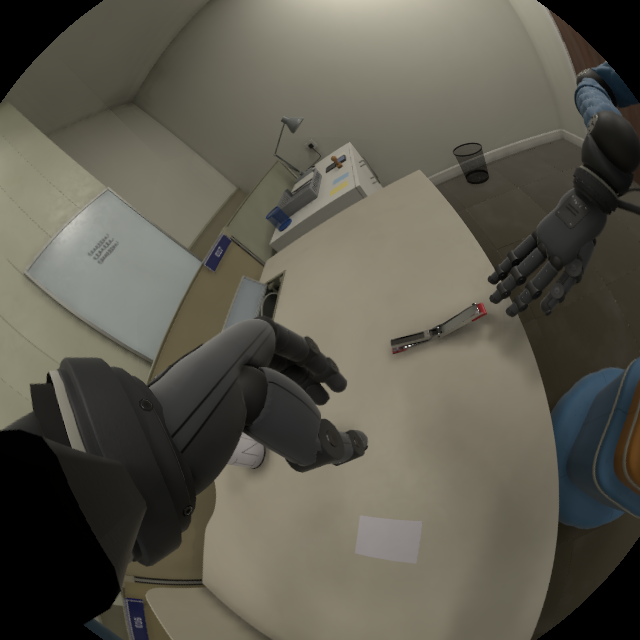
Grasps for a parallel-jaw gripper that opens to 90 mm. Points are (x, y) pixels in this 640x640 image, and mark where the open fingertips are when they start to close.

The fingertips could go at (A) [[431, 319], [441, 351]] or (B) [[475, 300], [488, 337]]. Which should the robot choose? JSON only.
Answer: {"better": "A", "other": "off_balance"}

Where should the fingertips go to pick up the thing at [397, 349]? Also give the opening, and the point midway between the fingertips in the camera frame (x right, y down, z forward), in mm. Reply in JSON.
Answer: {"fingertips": [[435, 322], [440, 345]], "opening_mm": 40, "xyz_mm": [178, 21, 320]}

